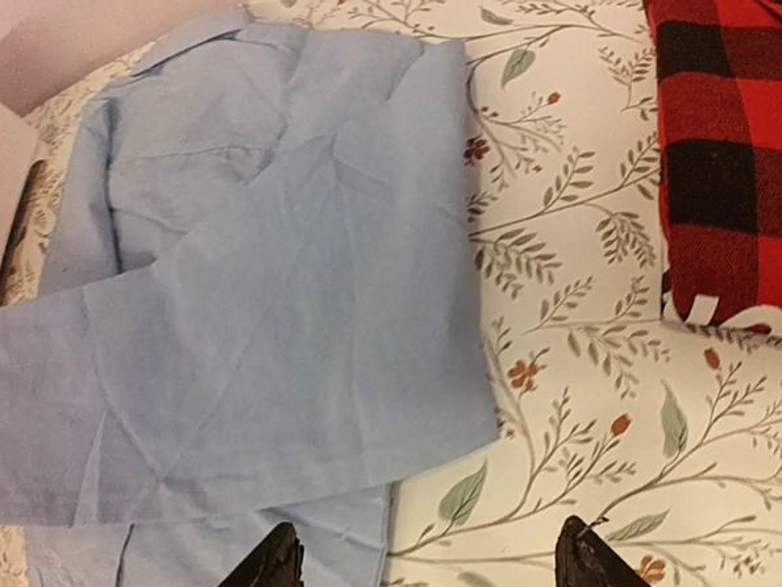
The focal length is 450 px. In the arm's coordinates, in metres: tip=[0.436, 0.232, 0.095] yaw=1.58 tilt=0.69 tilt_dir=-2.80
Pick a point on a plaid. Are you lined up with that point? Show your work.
Plaid: pixel (749, 69)
Spot straight below the gripper: (486, 477)
Offset right in the image: about 0.135 m
Offset up in the image: about 0.162 m
Image right, in the arm's axes = (cos(yaw), sin(yaw)) = (cos(1.58), sin(1.58)) = (-0.009, 1.000)
Image up, in the arm's axes = (-sin(yaw), cos(yaw)) = (-1.000, -0.009)
Move = offset right * image right + offset up * image up = 0.135 * (-0.009, 1.000) + 0.162 * (-1.000, -0.009) = (-0.163, 0.134) m
New position = tip + move = (0.436, 0.232) + (-0.163, 0.134) = (0.273, 0.366) m
Distance to move = sqrt((-0.163)^2 + 0.134^2) = 0.211 m
Lined up (within 0.02 m)? 0.211 >= 0.02, so no
